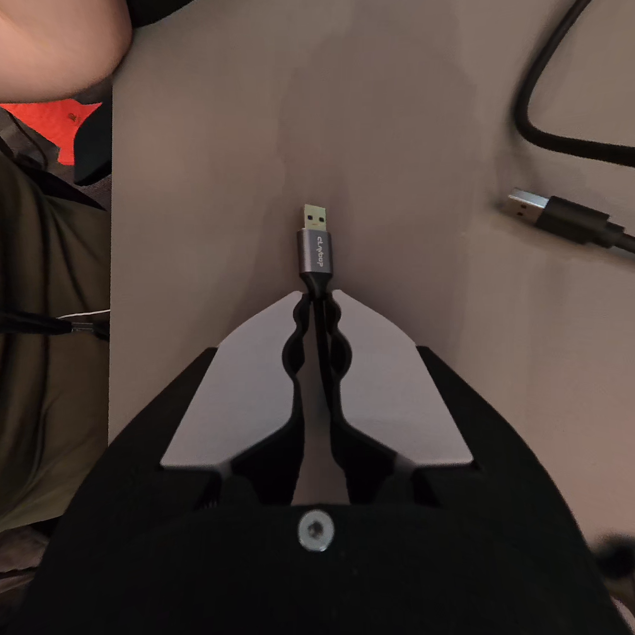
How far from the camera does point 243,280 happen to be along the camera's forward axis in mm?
170

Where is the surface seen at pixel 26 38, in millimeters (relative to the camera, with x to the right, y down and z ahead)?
(-181, -174, 193)

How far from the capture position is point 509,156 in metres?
0.123

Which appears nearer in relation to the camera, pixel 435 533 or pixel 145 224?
pixel 435 533

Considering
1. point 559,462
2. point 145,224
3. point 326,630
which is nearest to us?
point 326,630

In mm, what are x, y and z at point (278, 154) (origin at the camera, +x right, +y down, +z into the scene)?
(-21, -89, 169)

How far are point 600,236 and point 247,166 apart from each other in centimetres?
16.5

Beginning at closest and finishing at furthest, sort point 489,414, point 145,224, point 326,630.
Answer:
point 326,630 → point 489,414 → point 145,224

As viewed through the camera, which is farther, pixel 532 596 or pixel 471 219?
pixel 471 219

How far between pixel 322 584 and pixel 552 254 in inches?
4.99

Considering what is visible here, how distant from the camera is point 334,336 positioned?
0.334ft

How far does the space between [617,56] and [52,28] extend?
297mm

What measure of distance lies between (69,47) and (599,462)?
35.5cm

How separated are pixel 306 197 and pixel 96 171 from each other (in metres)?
0.429

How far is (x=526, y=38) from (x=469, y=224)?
79mm

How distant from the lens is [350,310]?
11.4 centimetres

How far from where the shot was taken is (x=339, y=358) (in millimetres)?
102

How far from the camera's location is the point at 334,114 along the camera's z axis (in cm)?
15.7

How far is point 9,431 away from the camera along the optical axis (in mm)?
229

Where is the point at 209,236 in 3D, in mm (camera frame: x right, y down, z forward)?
(-64, -48, 183)

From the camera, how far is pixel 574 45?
0.117 meters

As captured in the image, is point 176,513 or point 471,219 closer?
point 176,513

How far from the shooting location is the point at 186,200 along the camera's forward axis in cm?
19.4
